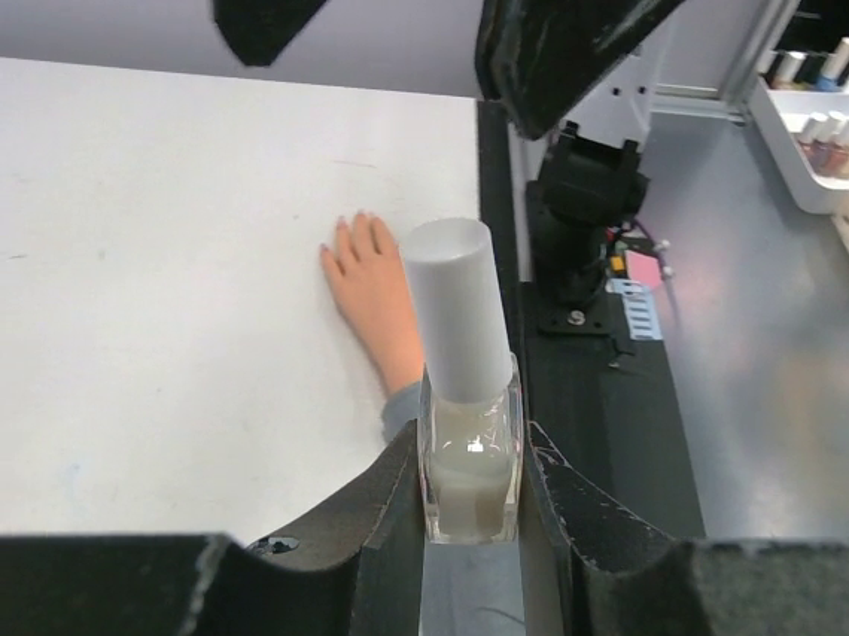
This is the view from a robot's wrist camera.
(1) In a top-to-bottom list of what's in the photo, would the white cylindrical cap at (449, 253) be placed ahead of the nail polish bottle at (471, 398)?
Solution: yes
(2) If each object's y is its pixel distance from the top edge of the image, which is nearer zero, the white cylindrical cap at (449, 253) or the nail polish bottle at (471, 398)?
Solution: the white cylindrical cap
